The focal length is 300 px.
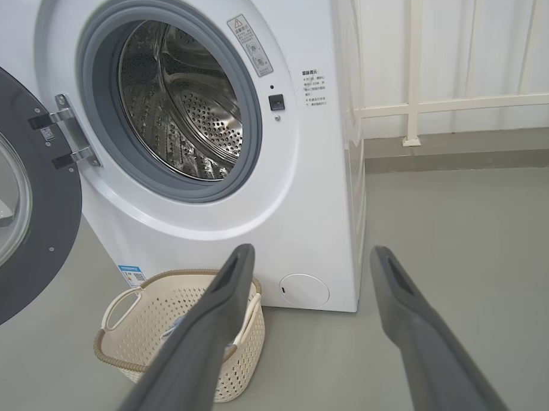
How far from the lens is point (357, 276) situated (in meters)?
0.568

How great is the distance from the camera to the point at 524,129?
1.079 meters

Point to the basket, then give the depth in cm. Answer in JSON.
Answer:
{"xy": [129, 331], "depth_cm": 60.8}

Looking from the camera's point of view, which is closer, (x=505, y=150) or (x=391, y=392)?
(x=391, y=392)

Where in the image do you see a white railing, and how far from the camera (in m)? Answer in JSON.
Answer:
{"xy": [455, 104], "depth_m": 1.031}

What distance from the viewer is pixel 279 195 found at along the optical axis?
51.1 cm

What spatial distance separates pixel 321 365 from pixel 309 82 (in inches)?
18.97

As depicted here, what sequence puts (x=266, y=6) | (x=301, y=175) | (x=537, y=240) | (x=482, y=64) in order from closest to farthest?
(x=266, y=6), (x=301, y=175), (x=537, y=240), (x=482, y=64)

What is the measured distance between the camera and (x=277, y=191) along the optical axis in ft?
1.670

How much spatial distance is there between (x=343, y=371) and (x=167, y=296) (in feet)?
1.324

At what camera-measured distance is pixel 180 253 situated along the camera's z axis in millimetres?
649

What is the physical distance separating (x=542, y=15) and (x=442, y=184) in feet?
2.037

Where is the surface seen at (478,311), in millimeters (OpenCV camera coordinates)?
(405, 212, 553)

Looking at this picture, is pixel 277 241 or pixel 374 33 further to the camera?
pixel 374 33

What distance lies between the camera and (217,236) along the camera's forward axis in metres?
0.598

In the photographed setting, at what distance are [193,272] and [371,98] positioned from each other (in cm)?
91.4

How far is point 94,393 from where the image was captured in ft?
1.951

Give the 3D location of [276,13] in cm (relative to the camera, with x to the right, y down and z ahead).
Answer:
(0.3, -23.3, 35.7)

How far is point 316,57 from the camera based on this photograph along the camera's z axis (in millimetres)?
369
